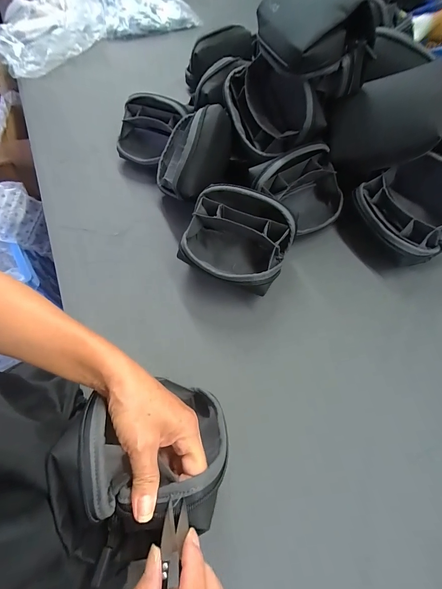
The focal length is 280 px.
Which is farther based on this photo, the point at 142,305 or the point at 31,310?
the point at 142,305

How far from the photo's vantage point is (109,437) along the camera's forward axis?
8.67 inches

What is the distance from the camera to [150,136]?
667 mm

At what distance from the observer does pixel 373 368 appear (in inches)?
19.34

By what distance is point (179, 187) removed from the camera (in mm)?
486

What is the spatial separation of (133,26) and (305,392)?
1.55m

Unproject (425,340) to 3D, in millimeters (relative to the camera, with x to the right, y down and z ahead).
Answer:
(351, 78, 476)

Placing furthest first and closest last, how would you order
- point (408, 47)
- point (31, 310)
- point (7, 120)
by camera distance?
point (7, 120) > point (408, 47) > point (31, 310)

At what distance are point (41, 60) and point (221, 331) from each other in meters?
1.38

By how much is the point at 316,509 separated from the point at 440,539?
0.524ft

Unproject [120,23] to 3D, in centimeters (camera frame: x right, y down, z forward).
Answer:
(-44.8, -121.3, 124.1)

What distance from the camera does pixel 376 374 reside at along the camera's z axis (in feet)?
1.60

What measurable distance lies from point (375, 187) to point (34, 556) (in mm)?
616

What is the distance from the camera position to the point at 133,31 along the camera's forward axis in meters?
1.19

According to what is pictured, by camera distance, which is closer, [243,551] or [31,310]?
[31,310]

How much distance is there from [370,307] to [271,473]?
33.2 centimetres

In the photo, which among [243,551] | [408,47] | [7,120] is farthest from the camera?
[7,120]

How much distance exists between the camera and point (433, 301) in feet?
1.56

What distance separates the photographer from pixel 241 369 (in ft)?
1.67

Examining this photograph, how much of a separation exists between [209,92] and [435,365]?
69.9 cm

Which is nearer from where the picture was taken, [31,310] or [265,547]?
[31,310]

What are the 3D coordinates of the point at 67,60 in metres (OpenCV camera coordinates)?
(-0.647, -0.988, 1.172)

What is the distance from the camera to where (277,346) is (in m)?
0.51
